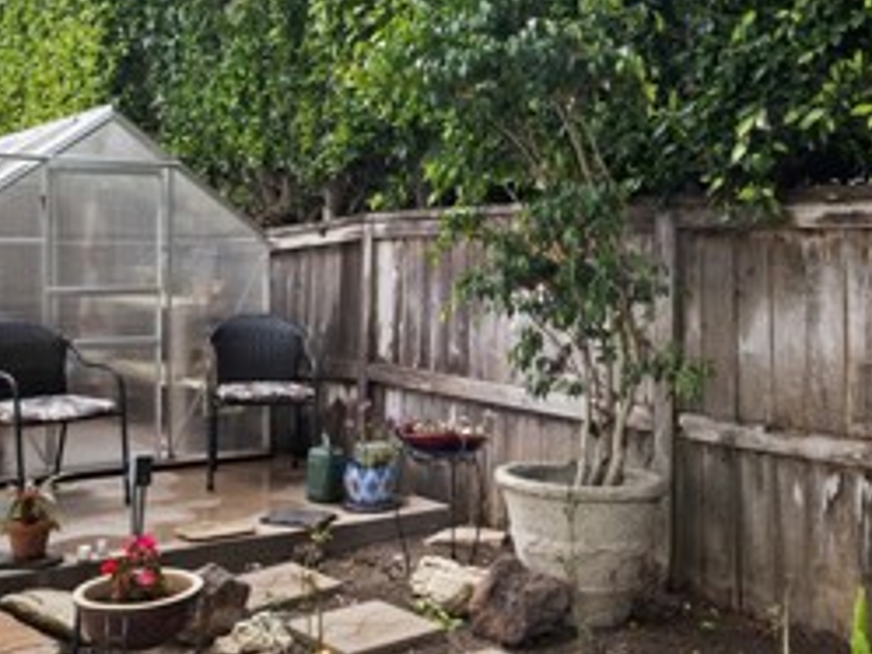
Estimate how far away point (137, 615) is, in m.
3.309
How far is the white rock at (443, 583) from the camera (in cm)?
427.0
